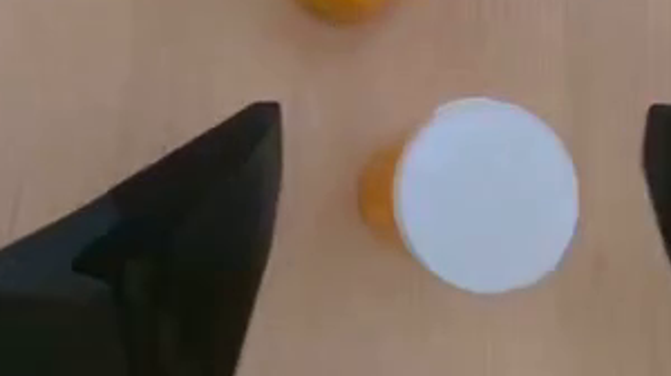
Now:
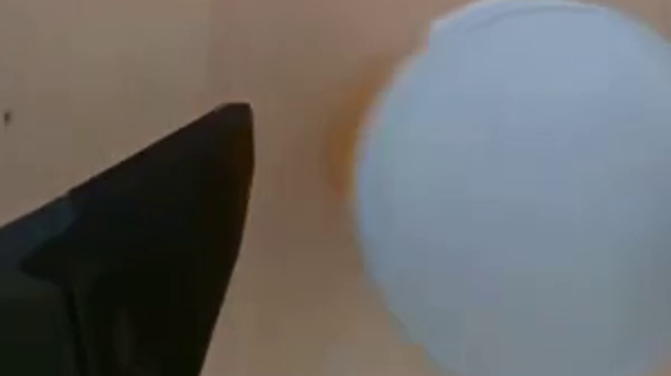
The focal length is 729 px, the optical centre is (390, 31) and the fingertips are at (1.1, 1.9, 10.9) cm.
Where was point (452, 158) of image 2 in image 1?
[448, 175]
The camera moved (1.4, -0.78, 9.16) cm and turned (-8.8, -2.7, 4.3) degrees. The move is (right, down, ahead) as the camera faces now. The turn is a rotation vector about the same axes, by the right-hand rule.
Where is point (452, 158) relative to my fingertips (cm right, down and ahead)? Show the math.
In image 1: (448, 175)
Lens distortion: small
Corrected for the turn = (448, 175) rotated by (8.8, 2.7, -4.3) degrees = (488, 56)
Disparity in y = 56 - 158 = -102 px
Pixels from centre = 56 - 31 = 25 px
Depth = (focal length * move down - pixels from centre * move ahead) / disparity = (729 * (-0.78) - 25 * 9.16) / (-102) = (-568.62 - 229) / (-102) = -797.62 / (-102) = 7.8 cm
Right of the camera = (x - centre x) * depth / focal length = (452 - 390) * 7.8 / 729 = 0.7 cm
Down from the camera = (y - centre y) * depth / focal length = (158 - 31) * 7.8 / 729 = 1.4 cm
From the fingertips = (right, down, depth) - fingertips = (0.7, 1.4, 7.8) - (1.1, 1.9, 10.9) = (-0.4, -0.5, -3.1) cm
Is that point where the fingertips would close? maybe
